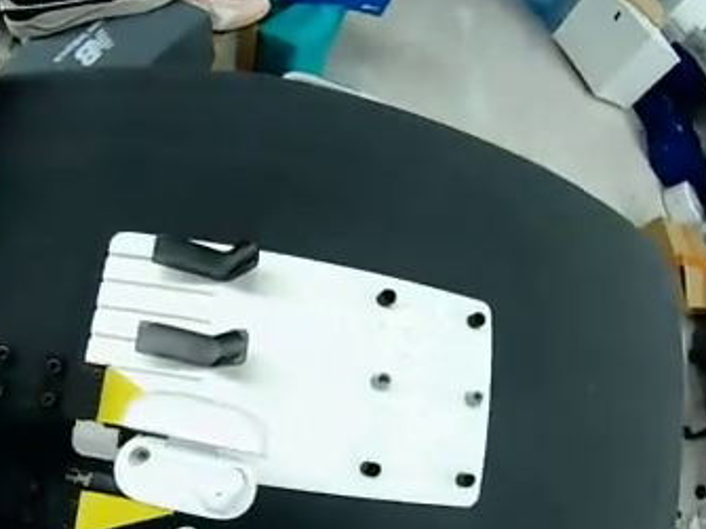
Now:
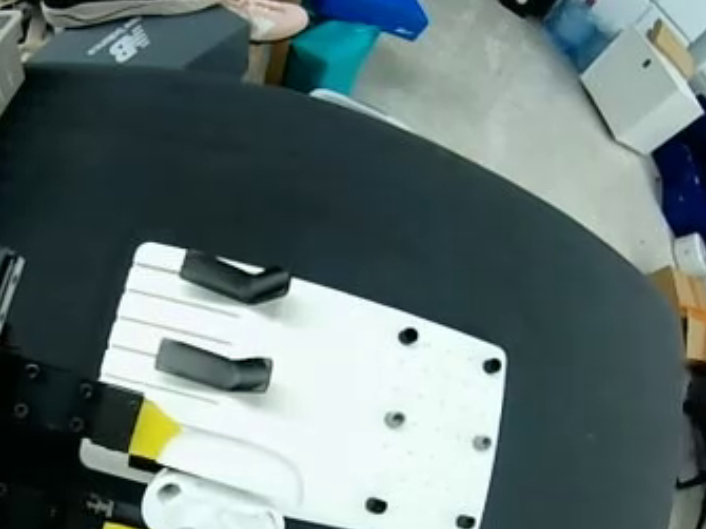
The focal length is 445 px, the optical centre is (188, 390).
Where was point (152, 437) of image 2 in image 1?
[116, 401]
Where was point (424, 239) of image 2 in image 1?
[395, 202]
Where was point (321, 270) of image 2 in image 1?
[294, 243]
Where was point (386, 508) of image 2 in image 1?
[380, 471]
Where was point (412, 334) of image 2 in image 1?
[390, 295]
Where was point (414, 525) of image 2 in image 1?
[410, 487]
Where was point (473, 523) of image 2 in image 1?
[473, 481]
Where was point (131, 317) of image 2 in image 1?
[110, 305]
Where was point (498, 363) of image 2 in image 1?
[482, 317]
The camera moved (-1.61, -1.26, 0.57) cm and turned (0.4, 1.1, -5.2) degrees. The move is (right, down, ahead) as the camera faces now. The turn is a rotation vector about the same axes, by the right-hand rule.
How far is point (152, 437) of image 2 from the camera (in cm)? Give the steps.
In image 1: (116, 401)
Lens distortion: small
Without the rotation = (116, 401) rotated by (-0.4, -1.1, 5.2) degrees = (106, 397)
Shift in x = 106 − 152 = -46 px
Pixels from centre = 106 − 188 = -82 px
Depth = (focal length × move right − pixels from centre × move ahead) ÷ shift = (445 × (-1.61) − (-82) × 0.57) ÷ (-46) = (-716.45 − (-46.74)) ÷ (-46) = -669.71 ÷ (-46) = 14.6 cm
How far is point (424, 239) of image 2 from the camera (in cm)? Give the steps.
In image 1: (395, 202)
Lens distortion: too large to triangulate
Depth ≈ 31.0 cm
